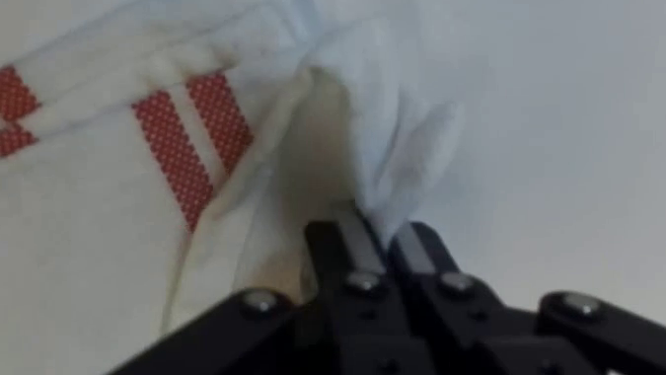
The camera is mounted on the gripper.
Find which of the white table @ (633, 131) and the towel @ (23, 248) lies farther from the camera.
Farther: the white table

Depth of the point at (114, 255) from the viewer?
7.3 in or so.

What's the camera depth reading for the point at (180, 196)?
Its depth is about 7.3 in.

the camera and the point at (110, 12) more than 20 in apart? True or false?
false

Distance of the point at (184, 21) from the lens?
It's roughly 6.8 in from the lens.

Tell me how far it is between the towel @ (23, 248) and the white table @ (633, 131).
It's about 6.7 in.

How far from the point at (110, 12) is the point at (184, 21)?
About 0.7 in.

